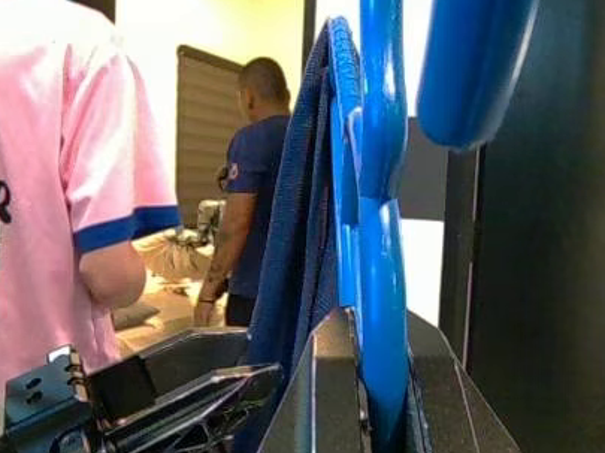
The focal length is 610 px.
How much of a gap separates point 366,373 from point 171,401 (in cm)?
15.4

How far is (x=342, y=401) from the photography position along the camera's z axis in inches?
2.84

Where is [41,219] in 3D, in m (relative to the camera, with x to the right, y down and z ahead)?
(-0.312, -0.009, 0.725)

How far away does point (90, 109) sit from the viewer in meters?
0.76

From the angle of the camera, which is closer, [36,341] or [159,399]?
[159,399]

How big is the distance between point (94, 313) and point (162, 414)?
23.72 inches

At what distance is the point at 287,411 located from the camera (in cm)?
7.2

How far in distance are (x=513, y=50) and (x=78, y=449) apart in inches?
7.74

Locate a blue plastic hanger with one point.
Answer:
[380,247]

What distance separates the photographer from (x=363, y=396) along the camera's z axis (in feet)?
0.24

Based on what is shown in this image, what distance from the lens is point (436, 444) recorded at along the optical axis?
0.223 feet

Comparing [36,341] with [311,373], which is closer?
[311,373]

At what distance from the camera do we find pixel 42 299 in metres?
0.73

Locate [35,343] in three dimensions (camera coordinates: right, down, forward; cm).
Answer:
(-32.3, 14.1, 73.0)

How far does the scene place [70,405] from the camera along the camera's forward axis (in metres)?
0.21

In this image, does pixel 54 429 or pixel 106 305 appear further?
pixel 106 305

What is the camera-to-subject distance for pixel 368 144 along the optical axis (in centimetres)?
7.6
